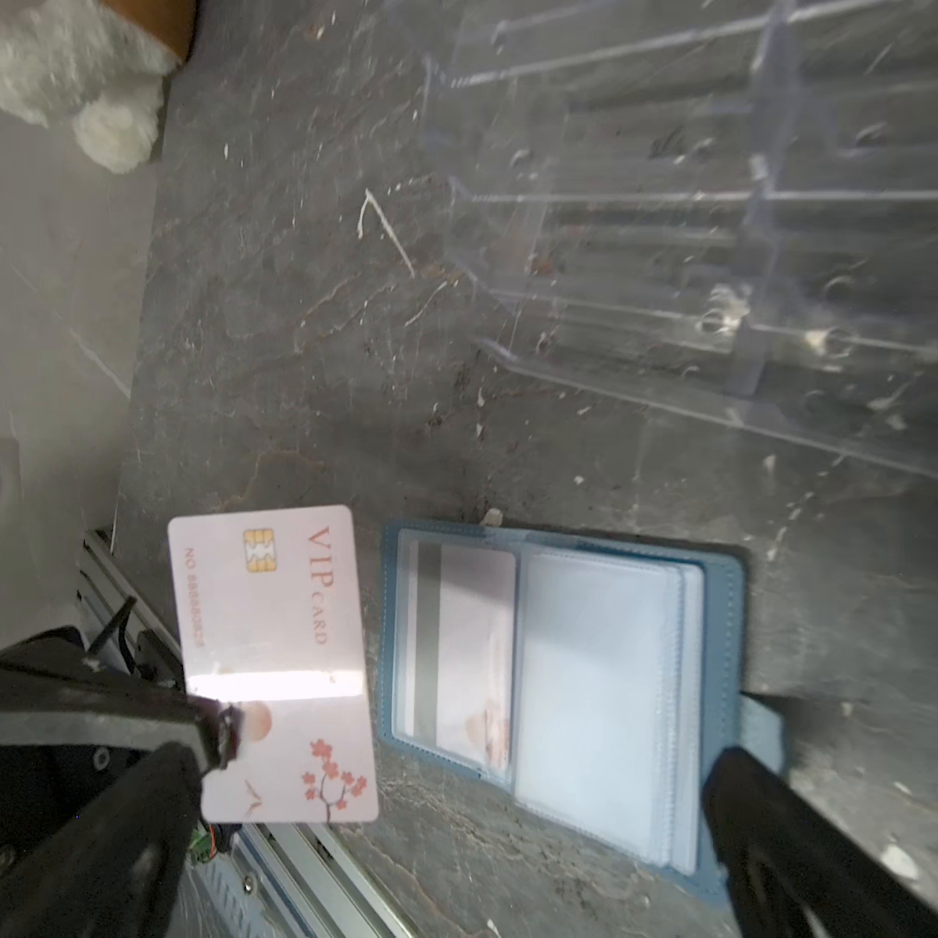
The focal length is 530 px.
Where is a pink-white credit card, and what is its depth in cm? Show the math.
Pixel: (265, 568)
Edge pixels: (259, 512), (287, 821)
Span in pixels = sqrt((287 - 259)^2 + (821 - 512)^2) = 310 px
Physical span ≈ 8.6 cm
Distance = focal length * physical span / span in pixels = 530 * 8.6 / 310 = 14.7 cm
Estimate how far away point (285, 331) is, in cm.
35.5
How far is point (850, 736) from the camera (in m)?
0.150
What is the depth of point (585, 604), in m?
0.196
